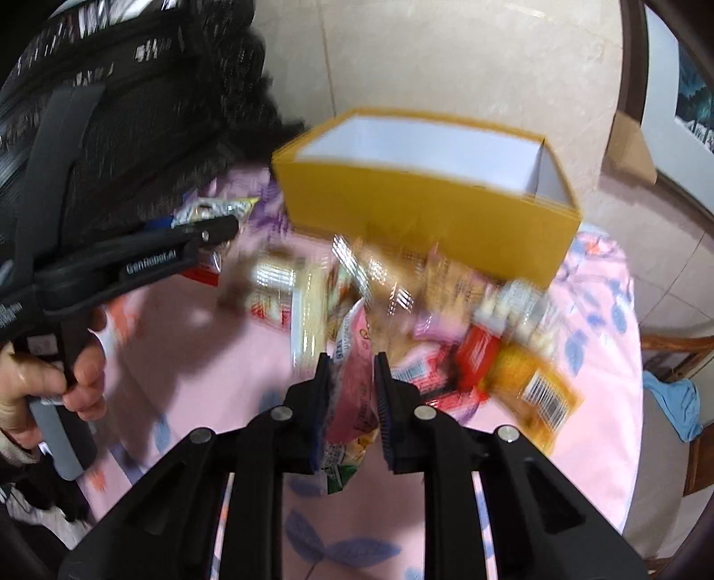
Between the spot at (369, 216) and the spot at (542, 254), the one lying at greater depth is the spot at (369, 216).
The z-distance from the camera to the spot at (408, 180) is 228 mm.
Comparing how far the pink floral cloth at pixel (188, 348) and the spot at (399, 369) are from the camera, the nearer is the spot at (399, 369).
Seen from the camera, of the spot at (506, 254) and the spot at (197, 190) the further one is the spot at (197, 190).
